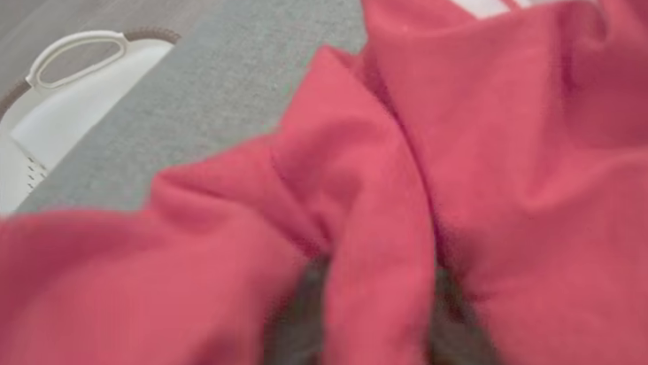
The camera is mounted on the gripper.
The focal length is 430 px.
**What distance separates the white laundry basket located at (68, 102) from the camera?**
About 20.7 in.

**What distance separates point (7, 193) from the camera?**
About 17.9 in.

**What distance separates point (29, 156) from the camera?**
About 19.6 in.

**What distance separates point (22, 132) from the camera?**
About 20.1 in.

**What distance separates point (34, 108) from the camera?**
About 20.5 in.

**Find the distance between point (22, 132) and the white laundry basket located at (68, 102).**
About 2.2 in.

